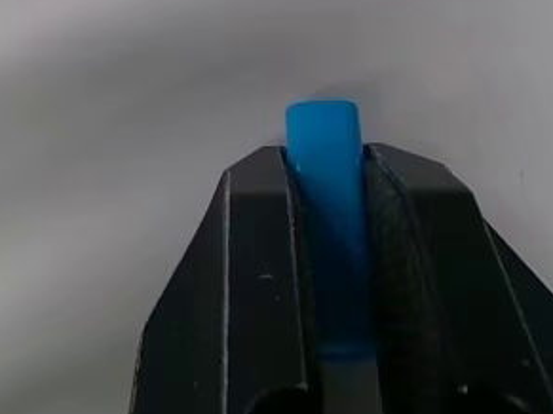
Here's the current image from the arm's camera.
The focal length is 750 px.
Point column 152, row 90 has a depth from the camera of 0.111 m.
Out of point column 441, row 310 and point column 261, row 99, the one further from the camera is point column 261, row 99.
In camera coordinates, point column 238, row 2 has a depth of 0.122 m.
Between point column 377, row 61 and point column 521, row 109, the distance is 0.024 m.
